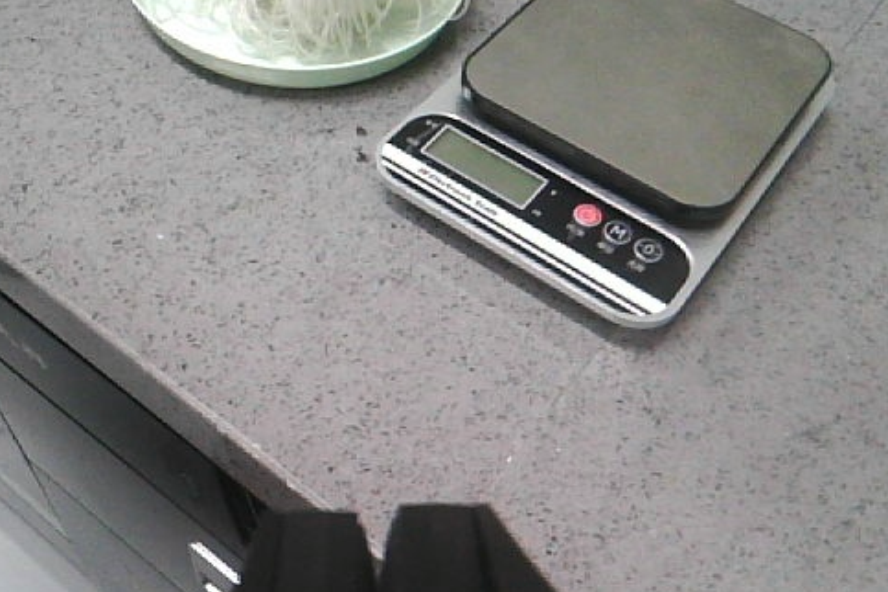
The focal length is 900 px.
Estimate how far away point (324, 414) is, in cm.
34.7
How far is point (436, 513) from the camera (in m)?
0.110
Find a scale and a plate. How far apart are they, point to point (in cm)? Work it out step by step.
Scale: at (616, 129), depth ≈ 39.7 cm
Plate: at (201, 37), depth ≈ 45.5 cm
Difference in the image plane ≈ 20.0 cm
Depth difference = 45.5 − 39.7 = 5.8 cm
Total distance = √(difference in the image plane² + depth difference²) = √(20.0² + 5.8²) = 20.8 cm
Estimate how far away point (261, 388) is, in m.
0.352
